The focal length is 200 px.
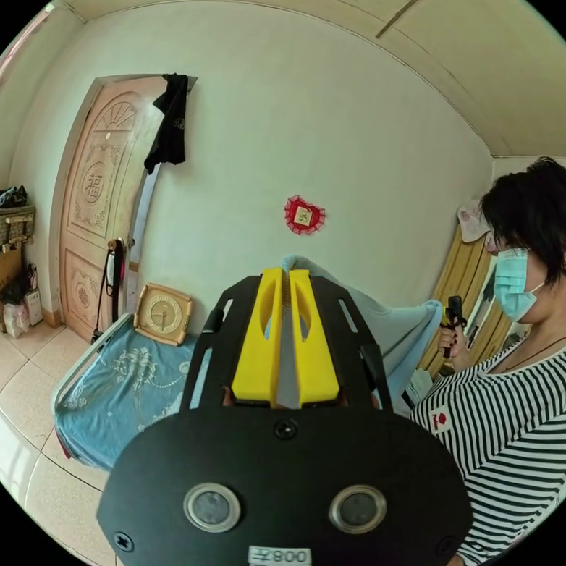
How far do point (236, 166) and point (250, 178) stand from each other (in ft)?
0.498

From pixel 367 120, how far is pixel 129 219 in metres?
2.185

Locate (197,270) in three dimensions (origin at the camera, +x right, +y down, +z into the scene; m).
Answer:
(-0.708, -0.102, 1.590)

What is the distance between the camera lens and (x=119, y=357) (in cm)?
114.0

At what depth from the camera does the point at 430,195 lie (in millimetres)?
1744

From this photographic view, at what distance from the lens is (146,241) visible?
4.712 feet

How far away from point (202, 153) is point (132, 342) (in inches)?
62.46

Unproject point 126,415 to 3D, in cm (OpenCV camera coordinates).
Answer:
(-92.8, 78.5, 83.4)

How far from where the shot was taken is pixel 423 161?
1595 mm

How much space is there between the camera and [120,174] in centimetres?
112.7

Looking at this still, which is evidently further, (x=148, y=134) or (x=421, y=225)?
(x=421, y=225)

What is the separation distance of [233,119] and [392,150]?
1.464 metres

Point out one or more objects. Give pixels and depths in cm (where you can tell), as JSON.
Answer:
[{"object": "clock", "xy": [163, 313], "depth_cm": 155.4}, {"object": "striped shirt", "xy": [516, 424]}, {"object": "pale grey-blue knit garment", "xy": [393, 333]}, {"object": "blue patterned cover", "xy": [125, 392], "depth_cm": 95.7}]

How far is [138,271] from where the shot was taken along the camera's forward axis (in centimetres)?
149.3

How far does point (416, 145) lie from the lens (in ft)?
5.014

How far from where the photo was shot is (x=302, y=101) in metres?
1.273
